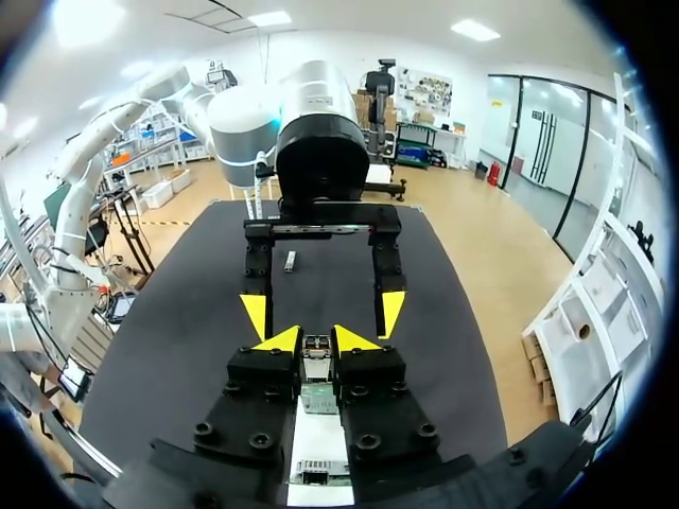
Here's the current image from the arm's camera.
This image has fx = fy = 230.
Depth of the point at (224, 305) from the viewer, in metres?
roughly 0.358 metres

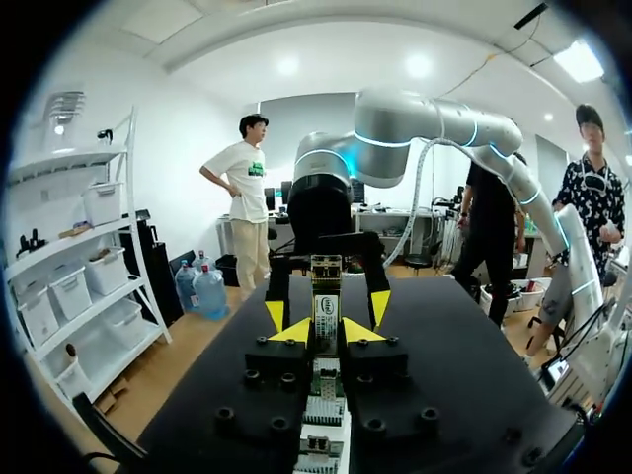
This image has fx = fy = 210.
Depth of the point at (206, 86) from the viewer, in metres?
roughly 1.840 metres

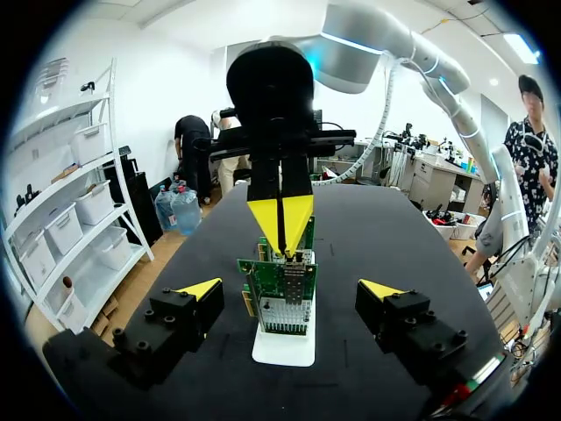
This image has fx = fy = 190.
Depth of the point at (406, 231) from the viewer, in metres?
roughly 0.429 metres

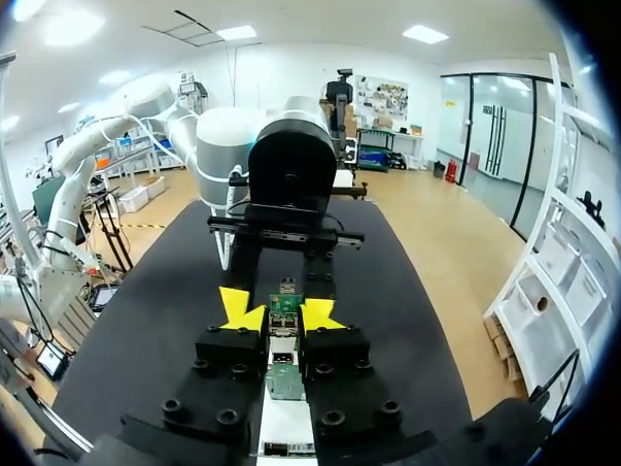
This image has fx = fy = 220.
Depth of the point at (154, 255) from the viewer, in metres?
roughly 0.455 metres

